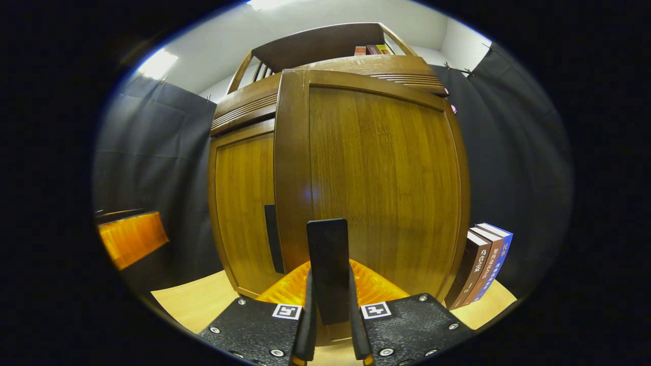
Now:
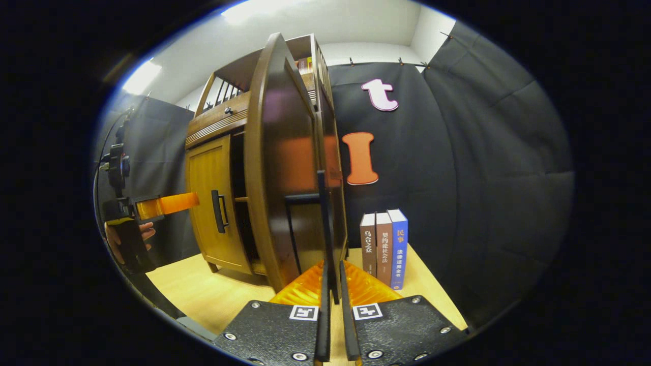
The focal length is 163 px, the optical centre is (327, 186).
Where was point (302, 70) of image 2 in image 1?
[374, 55]
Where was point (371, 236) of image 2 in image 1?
[485, 255]
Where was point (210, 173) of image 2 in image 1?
[260, 170]
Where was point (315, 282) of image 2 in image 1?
on the gripper
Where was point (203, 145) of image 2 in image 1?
[246, 127]
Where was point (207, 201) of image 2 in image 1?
[250, 215]
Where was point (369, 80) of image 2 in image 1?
hidden
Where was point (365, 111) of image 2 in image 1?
hidden
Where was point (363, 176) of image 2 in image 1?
hidden
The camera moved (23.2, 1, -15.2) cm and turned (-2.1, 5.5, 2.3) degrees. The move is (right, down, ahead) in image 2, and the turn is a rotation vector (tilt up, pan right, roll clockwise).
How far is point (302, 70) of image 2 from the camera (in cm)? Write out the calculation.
In image 1: (374, 55)
Lens distortion: too large to triangulate
Depth: about 52.1 cm
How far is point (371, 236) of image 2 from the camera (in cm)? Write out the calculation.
In image 1: (485, 255)
Lens distortion: too large to triangulate
Depth: about 38.9 cm
